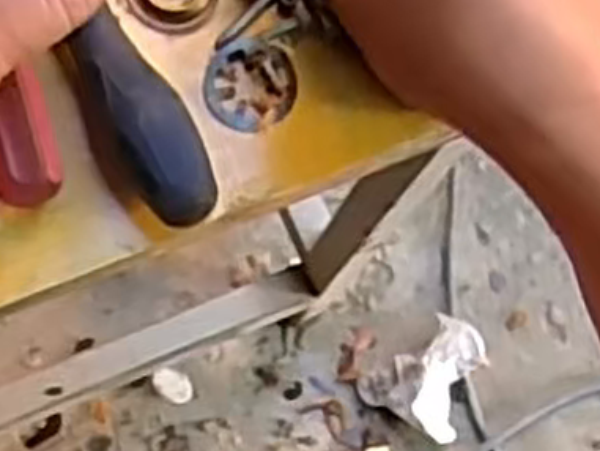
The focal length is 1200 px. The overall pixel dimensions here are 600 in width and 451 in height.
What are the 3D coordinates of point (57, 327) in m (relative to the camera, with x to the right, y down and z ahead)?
(-0.168, 0.070, 0.821)

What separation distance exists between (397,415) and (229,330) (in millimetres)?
154

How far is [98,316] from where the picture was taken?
82.8 cm

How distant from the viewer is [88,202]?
39.3cm

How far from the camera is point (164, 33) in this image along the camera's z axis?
0.42 metres

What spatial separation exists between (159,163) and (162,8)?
0.07 m

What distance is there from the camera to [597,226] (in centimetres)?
30.3

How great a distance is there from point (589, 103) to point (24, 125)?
6.95 inches

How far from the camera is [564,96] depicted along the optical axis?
304 mm

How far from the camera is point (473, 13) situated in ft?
1.02

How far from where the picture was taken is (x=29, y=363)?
31.86 inches

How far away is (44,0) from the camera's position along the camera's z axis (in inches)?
11.76

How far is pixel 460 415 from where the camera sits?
829 millimetres

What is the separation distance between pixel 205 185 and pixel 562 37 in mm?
127

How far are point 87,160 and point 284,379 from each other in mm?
458

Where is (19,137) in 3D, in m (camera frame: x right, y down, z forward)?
(-0.089, -0.028, 0.376)

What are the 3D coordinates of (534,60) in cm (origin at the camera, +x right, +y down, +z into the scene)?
(5.9, -4.2, 30.6)
